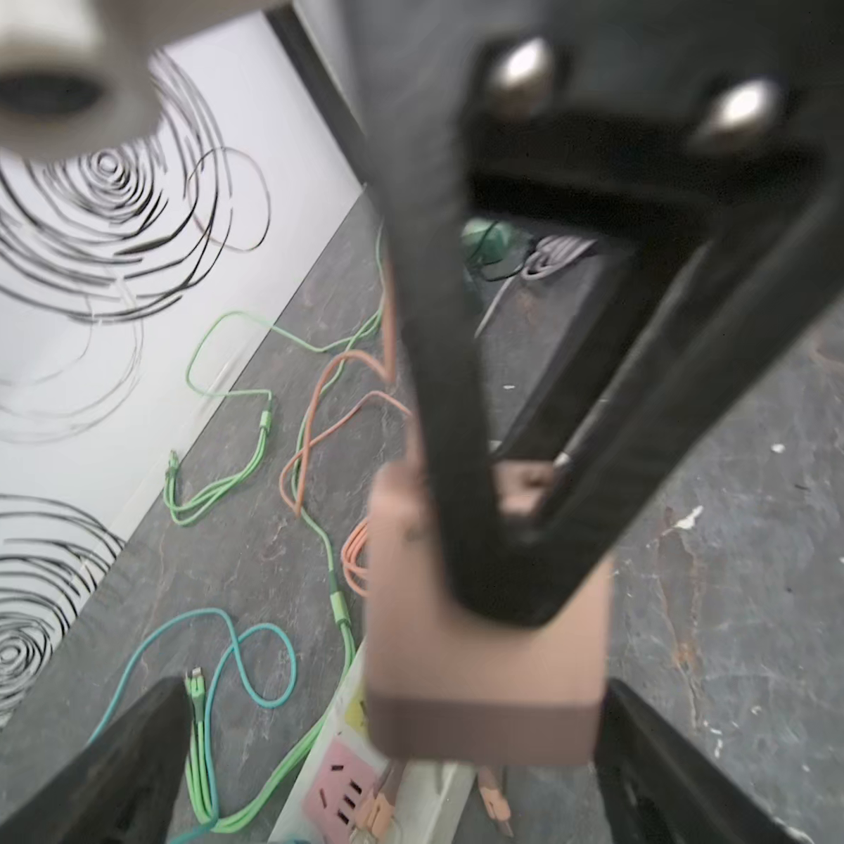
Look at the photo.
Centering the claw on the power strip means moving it 21 millimetres right and 142 millimetres down.
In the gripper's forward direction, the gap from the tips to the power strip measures 61 millimetres.
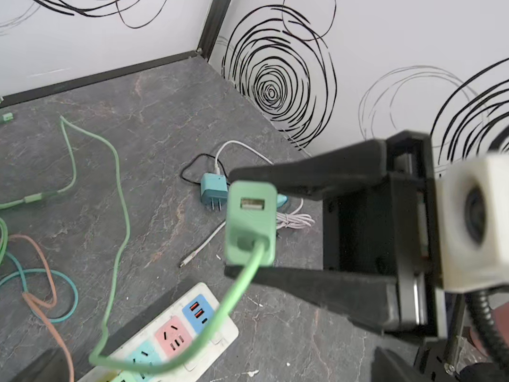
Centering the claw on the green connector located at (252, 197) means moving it 19 millimetres right and 7 millimetres up.
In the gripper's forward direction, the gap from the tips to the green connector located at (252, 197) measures 81 millimetres.
